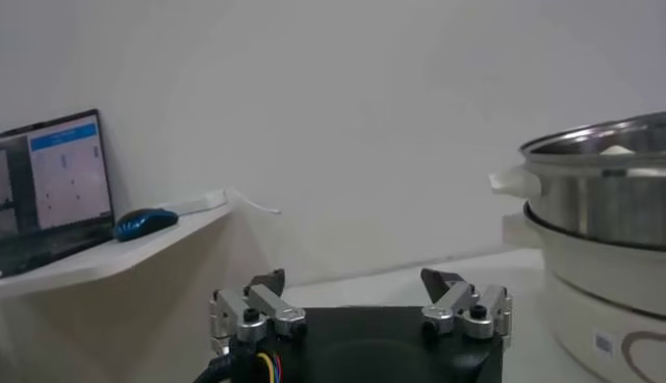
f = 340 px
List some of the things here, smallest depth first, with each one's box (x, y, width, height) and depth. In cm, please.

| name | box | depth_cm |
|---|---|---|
| blue computer mouse | [113, 208, 65, 33] | 49.3 |
| laptop | [0, 110, 114, 167] | 71.6 |

